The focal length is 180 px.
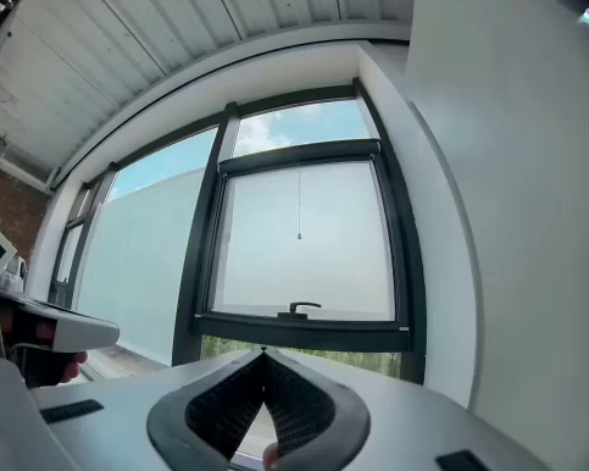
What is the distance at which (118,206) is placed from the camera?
1187mm

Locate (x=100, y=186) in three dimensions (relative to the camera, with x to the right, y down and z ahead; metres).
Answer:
(-2.039, -0.619, 1.330)

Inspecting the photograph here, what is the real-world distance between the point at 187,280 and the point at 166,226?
1.563ft

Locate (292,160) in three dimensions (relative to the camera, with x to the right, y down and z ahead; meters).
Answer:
(-0.006, -0.367, 0.888)

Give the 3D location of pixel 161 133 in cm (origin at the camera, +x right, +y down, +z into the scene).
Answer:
(-118.5, -99.8, 135.8)

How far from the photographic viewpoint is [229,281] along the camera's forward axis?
0.771 meters

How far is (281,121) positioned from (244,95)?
377 millimetres

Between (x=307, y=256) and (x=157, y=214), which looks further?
(x=157, y=214)

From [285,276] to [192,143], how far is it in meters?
1.335

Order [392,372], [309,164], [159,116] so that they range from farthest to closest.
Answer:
[159,116]
[309,164]
[392,372]

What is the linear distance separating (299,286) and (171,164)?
1.388 metres

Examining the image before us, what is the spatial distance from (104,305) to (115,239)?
52.3cm

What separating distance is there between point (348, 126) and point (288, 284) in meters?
0.989

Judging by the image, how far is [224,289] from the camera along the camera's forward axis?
2.491ft

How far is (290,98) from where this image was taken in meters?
1.218

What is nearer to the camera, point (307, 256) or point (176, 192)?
point (307, 256)

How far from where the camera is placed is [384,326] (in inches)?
21.86

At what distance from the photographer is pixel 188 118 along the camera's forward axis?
1293 mm

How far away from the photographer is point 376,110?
2.972 ft

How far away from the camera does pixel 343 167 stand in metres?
0.911

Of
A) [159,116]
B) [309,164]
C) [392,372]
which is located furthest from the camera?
[159,116]

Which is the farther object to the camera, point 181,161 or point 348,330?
point 181,161

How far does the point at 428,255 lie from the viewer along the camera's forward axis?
1.775 ft
